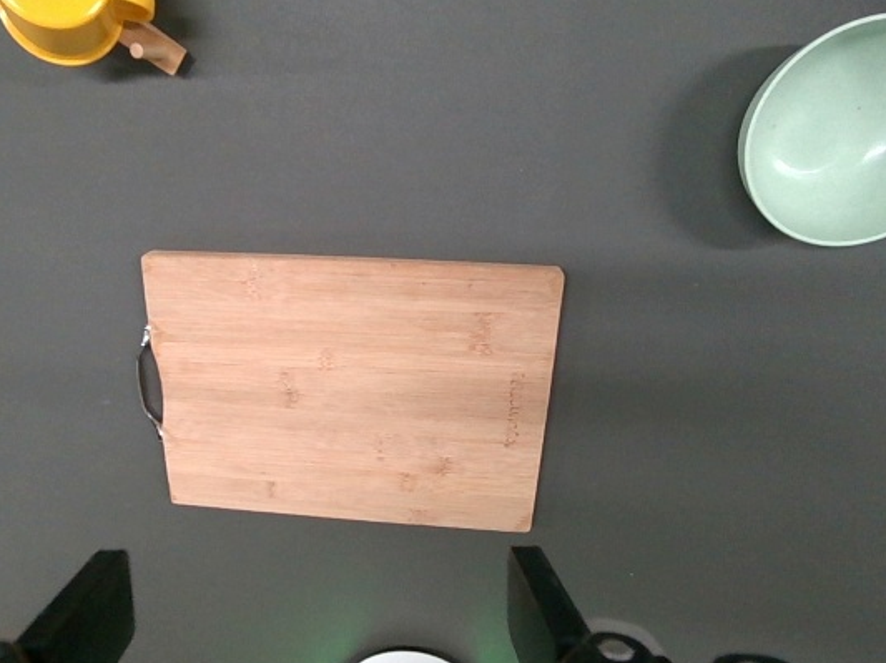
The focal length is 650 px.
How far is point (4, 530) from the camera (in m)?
0.652
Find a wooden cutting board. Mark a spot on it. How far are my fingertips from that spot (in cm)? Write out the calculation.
Where the fingertips would meet: at (321, 589), depth ≈ 16.4 cm
Wooden cutting board: at (374, 389), depth ≈ 53.4 cm
Forward = object depth - fingertip depth = 53.4 - 16.4 = 37.0 cm
Right of the fingertips ≈ 2.1 cm
Down from the fingertips ≈ -2.6 cm
Distance = √(forward² + right² + down²) = √(37.0² + 2.1² + (-2.6)²) = 37.2 cm
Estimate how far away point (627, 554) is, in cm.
57.5
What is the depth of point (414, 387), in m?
0.529
